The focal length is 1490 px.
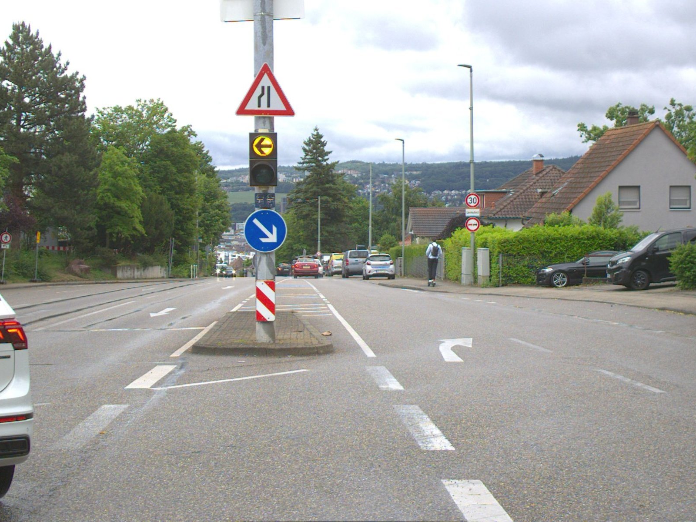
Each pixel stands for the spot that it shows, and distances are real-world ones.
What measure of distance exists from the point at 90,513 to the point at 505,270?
5045 cm

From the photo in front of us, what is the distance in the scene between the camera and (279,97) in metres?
20.6

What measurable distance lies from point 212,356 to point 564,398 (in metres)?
6.97

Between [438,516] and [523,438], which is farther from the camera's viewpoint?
[523,438]

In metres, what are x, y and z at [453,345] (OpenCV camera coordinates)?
(1.54, 1.23, 21.70)

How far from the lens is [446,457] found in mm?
10423

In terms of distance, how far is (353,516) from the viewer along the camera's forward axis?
26.8 feet

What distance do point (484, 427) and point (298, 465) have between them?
2.58 meters

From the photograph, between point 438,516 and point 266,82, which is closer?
point 438,516

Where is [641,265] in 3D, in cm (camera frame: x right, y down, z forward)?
(959, 14, 4867)

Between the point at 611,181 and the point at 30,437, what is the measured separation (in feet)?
194

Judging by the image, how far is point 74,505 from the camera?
8430 millimetres

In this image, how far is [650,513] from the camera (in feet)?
27.5

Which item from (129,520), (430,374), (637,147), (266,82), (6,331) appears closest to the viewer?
(6,331)

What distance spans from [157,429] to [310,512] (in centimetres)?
381

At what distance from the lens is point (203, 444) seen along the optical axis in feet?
36.6

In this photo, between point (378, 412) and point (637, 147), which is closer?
point (378, 412)

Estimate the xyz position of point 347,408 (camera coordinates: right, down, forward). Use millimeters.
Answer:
(-2, 1318, 13434)

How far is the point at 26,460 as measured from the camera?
750cm

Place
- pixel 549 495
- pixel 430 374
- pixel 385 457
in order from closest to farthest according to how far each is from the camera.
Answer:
pixel 549 495, pixel 385 457, pixel 430 374

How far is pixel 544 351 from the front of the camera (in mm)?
21153

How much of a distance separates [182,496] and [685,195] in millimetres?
58974

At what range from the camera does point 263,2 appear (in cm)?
2074
